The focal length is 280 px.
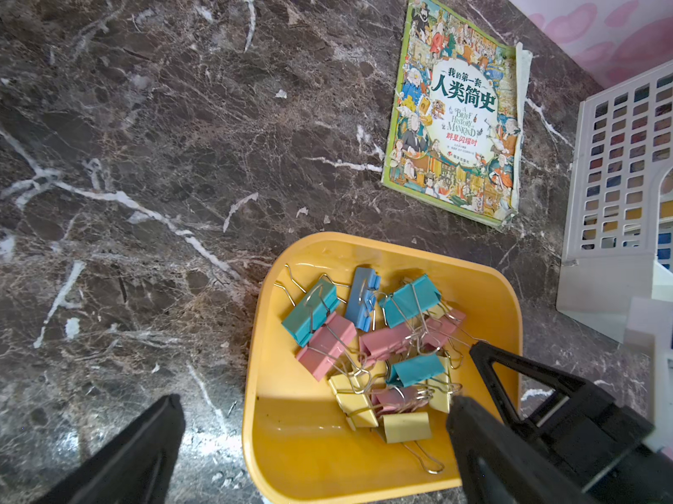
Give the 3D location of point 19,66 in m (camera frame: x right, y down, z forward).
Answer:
(-0.210, -0.116, 0.171)

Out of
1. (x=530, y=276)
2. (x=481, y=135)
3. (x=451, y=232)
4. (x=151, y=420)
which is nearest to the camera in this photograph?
(x=151, y=420)

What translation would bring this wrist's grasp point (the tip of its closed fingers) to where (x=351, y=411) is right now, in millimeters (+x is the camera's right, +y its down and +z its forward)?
(19, 79, 151)

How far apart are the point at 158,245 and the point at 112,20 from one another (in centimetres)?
16.1

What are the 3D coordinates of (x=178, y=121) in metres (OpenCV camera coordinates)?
(-0.124, -0.096, 0.212)

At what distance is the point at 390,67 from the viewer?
31.2 cm

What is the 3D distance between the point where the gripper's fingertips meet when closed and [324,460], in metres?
0.143

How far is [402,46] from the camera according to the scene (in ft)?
1.045

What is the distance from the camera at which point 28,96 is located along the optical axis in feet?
0.564

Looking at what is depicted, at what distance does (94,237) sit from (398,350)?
0.847 feet

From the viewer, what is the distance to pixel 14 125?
0.167 m

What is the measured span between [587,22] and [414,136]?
380 millimetres

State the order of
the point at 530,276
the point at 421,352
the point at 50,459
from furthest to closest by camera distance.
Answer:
the point at 530,276, the point at 421,352, the point at 50,459

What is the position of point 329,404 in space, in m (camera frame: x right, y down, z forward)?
(-0.007, 0.125, 0.248)

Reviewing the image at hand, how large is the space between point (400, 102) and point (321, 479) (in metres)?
0.326

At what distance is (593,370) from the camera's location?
0.439 m

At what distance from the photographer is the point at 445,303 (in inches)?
11.58

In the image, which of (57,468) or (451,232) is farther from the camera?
(451,232)

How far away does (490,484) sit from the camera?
0.274 ft

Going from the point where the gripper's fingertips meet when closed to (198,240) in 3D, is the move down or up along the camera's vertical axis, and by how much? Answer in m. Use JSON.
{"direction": "up", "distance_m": 0.059}

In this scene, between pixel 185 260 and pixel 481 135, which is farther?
pixel 481 135

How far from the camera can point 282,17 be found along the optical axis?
258 millimetres

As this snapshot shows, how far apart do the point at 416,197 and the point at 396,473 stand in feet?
0.761

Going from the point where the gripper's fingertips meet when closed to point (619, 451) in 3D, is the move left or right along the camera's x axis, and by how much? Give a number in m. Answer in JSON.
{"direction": "right", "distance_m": 0.163}

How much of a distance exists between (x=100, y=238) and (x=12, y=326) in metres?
0.069

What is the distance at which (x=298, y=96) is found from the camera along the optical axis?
26.0 centimetres

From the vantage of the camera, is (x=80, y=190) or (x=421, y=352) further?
(x=421, y=352)
